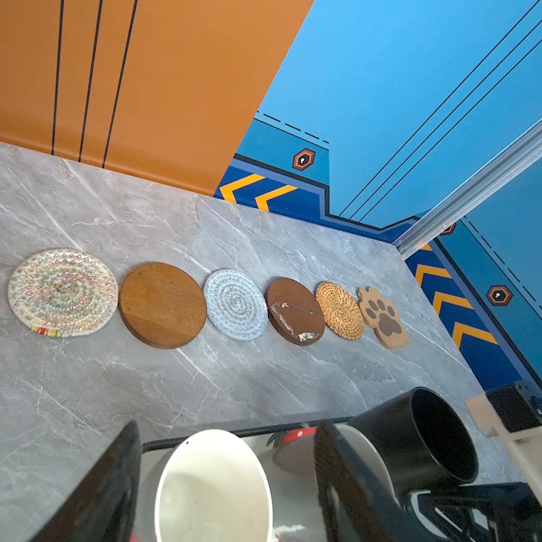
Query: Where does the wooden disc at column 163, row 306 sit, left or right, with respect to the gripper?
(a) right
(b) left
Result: (b)
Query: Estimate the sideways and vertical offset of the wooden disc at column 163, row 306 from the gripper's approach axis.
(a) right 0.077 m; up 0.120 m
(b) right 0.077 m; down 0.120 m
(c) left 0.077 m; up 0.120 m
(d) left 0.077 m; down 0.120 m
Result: (d)
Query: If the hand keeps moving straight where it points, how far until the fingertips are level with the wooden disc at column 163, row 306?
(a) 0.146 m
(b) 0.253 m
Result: (b)
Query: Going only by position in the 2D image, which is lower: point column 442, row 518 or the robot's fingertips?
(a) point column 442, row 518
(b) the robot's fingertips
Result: (a)
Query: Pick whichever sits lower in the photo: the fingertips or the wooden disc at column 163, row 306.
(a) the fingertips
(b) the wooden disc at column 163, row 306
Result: (a)
